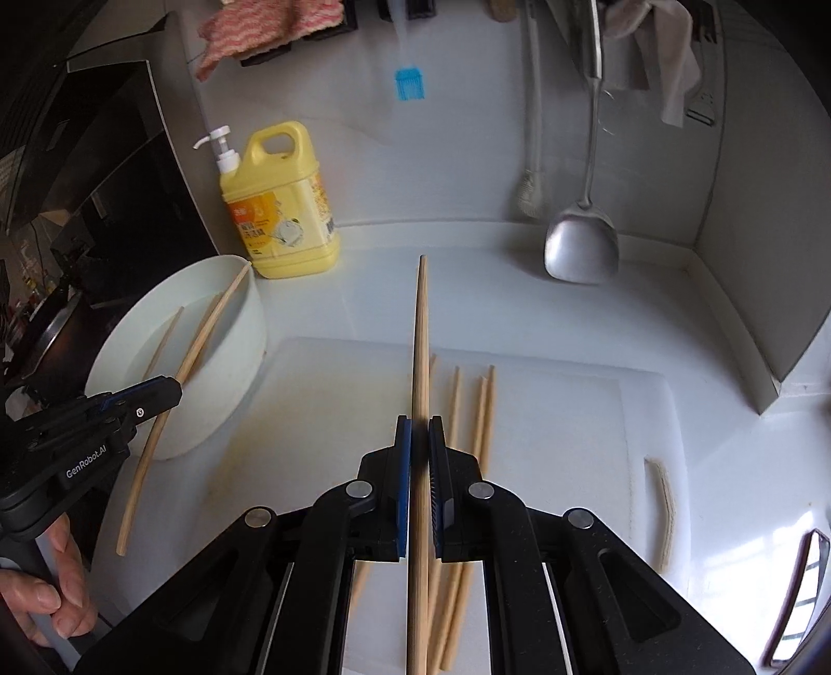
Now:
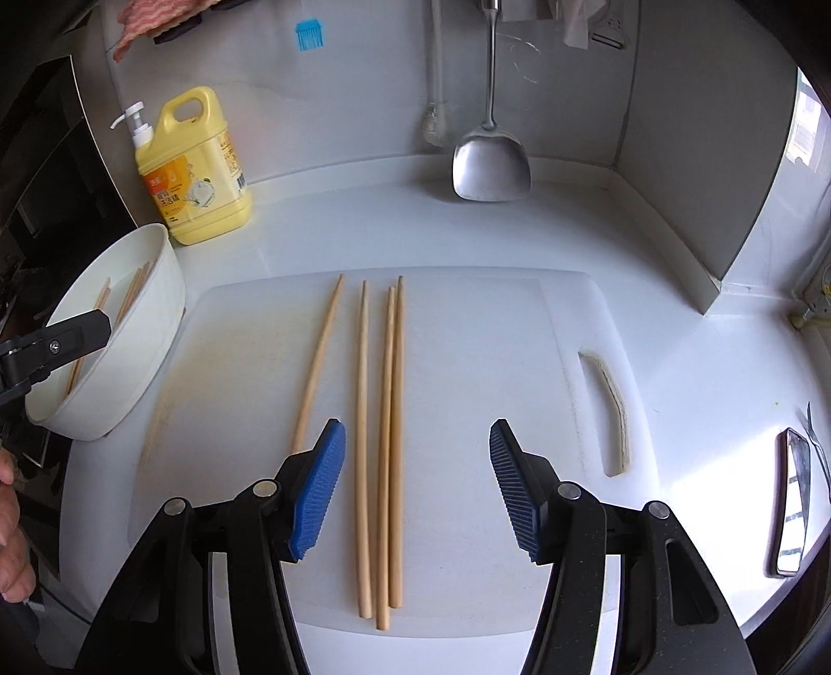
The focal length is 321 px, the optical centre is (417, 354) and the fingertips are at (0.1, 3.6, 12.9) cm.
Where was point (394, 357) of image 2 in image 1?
[481, 451]
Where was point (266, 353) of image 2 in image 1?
[349, 424]
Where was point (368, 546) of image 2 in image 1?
[430, 620]
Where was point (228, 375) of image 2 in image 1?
[310, 438]
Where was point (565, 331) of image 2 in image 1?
[635, 434]
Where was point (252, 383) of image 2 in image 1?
[336, 452]
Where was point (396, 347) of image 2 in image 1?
[484, 441]
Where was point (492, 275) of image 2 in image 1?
[577, 371]
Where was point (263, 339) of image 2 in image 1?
[350, 408]
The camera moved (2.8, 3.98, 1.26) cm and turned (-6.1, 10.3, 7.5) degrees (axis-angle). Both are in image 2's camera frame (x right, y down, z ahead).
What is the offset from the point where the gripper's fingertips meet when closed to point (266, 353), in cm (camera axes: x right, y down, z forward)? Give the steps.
In image 1: (349, 424)
Lens distortion: small
Without the rotation = (349, 424) rotated by (6.1, -10.3, -7.5) degrees = (296, 404)
Parallax in y = 404 - 353 = 51 px
Pixels from centre = 404 - 354 = 50 px
Depth = (focal length * move down - pixels from centre * move ahead) / parallax = (321 * 3.98 - 50 * 1.26) / 51 = (1277.58 - 63) / 51 = 1214.58 / 51 = 23.8 cm
Right of the camera ≈ -12.1 cm
Down from the camera ≈ -0.1 cm
Offset = (right, down, depth) - fingertips = (-12.1, -0.1, 23.8) - (0.1, 3.6, 12.9) = (-12.2, -3.7, 10.9) cm
Between the fingers? no
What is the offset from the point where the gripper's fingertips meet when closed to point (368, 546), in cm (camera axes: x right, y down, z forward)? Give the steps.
In image 1: (430, 620)
Lens distortion: too large to triangulate
Depth by eye ≈ 15.1 cm
Right of the camera ≈ -2.7 cm
Down from the camera ≈ 10.5 cm
Offset = (right, down, depth) - fingertips = (-2.7, 10.5, 15.1) - (0.1, 3.6, 12.9) = (-2.8, 6.9, 2.2) cm
Between the fingers? no
